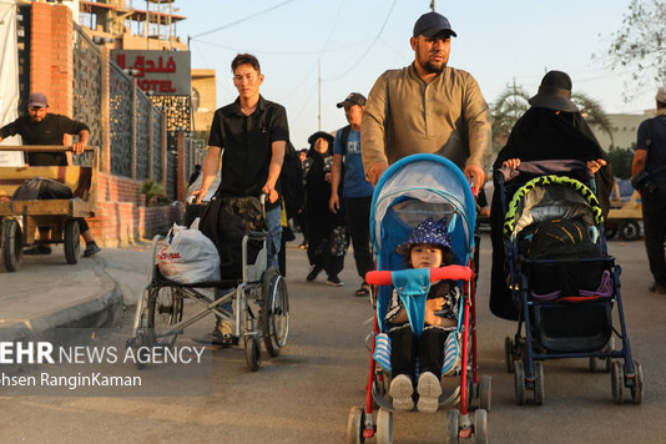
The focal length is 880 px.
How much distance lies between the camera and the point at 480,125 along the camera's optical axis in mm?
5513

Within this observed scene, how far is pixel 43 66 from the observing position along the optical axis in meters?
14.3

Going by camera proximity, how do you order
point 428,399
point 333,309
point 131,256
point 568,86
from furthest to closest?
point 131,256, point 333,309, point 568,86, point 428,399

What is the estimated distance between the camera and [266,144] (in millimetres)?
6616

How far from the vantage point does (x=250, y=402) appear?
4.86 m

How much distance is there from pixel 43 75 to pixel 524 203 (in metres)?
10.9

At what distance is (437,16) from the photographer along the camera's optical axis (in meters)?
5.47

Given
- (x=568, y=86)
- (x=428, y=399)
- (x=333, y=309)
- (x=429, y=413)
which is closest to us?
(x=428, y=399)

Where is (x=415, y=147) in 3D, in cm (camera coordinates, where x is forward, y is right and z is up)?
(564, 53, 48)

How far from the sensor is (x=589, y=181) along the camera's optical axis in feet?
18.3

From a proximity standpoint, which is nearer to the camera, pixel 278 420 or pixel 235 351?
pixel 278 420

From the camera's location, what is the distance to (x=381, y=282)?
412 centimetres

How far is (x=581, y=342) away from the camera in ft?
16.2

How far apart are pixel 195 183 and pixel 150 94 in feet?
62.8

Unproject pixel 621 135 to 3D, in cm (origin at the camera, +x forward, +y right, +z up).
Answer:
(7931, 2602, 782)

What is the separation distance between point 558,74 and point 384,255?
2.01 m

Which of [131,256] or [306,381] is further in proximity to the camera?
[131,256]

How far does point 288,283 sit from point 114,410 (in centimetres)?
661

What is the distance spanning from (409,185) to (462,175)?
285mm

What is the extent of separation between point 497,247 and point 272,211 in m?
1.80

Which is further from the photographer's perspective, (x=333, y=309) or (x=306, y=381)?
(x=333, y=309)

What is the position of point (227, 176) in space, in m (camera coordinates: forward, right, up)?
(6.64, -0.80, 0.35)

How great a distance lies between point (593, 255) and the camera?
16.3 ft
